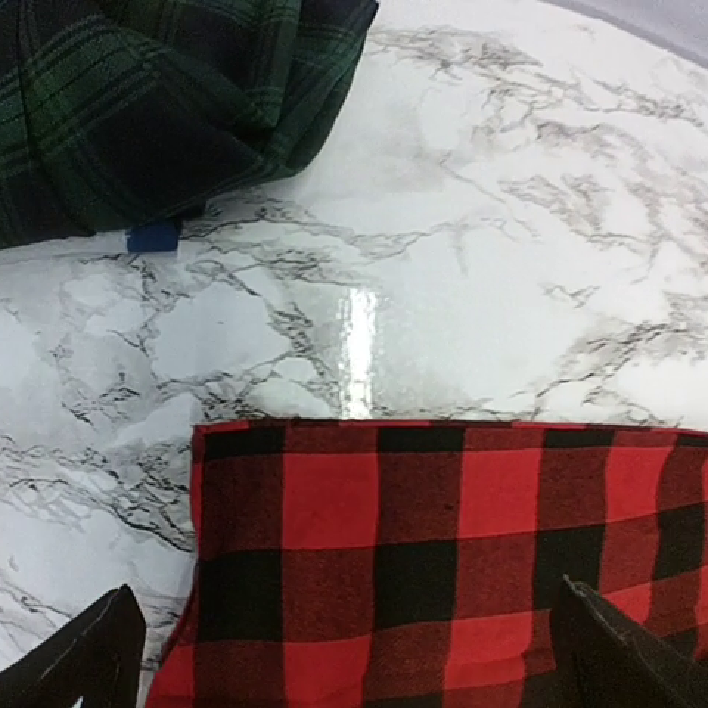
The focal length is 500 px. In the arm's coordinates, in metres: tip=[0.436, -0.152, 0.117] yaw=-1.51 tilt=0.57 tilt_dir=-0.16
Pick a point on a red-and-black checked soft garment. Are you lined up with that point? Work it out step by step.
Red-and-black checked soft garment: pixel (384, 561)
Going straight down, the gripper lands at: (314, 527)
Offset right in the image ~ 0.029 m
Offset up in the image ~ -0.017 m
Image right, in the arm's axes = (cos(yaw), sin(yaw)) = (cos(-1.51), sin(-1.51)) = (0.061, -0.998)
Image up, in the arm's axes = (-sin(yaw), cos(yaw)) = (0.998, 0.061)
Move = offset right * image right + offset up * image up = 0.029 * (0.061, -0.998) + (-0.017) * (0.998, 0.061) = (-0.015, -0.030) m
Target = tip + move = (0.436, -0.152) + (-0.015, -0.030) = (0.421, -0.182) m
Distance to move = sqrt((-0.015)**2 + (-0.030)**2) = 0.034 m
Lined up (within 0.02 m)? 0.034 >= 0.02, so no
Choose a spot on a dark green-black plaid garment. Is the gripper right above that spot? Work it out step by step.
Dark green-black plaid garment: pixel (24, 121)
Going straight down, the gripper lands at: (314, 527)
Offset right in the image ~ -0.104 m
Offset up in the image ~ 0.141 m
Image right, in the arm's axes = (cos(yaw), sin(yaw)) = (cos(-1.51), sin(-1.51)) = (0.061, -0.998)
Image up, in the arm's axes = (-sin(yaw), cos(yaw)) = (0.998, 0.061)
Move = offset right * image right + offset up * image up = -0.104 * (0.061, -0.998) + 0.141 * (0.998, 0.061) = (0.134, 0.112) m
Target = tip + move = (0.436, -0.152) + (0.134, 0.112) = (0.570, -0.040) m
Distance to move = sqrt(0.134**2 + 0.112**2) = 0.175 m
Lined up (within 0.02 m)? 0.175 >= 0.02, so no
